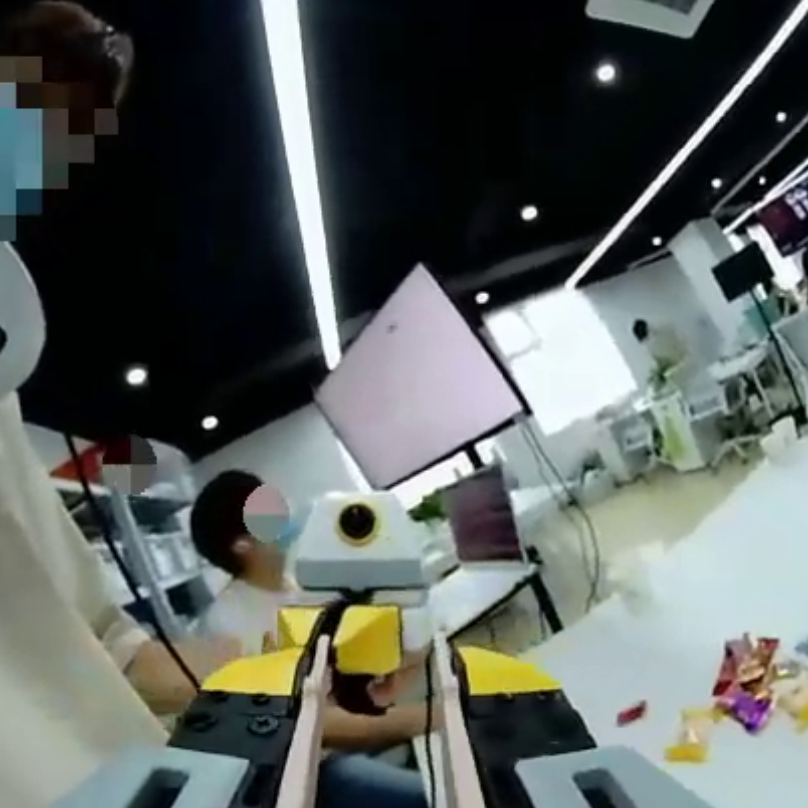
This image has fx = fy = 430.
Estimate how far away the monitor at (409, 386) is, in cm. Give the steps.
Physical size ≈ 34.6 cm
Edges: (368, 326), (455, 452)
Apparent size = sqrt((455 - 368)^2 + (452 - 326)^2) = 153 px
Distance = focal length * physical size / apparent size = 430 * 34.6 / 153 = 97.2 cm
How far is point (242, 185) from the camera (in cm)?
197.5
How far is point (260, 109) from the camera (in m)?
1.51
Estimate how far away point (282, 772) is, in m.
0.06
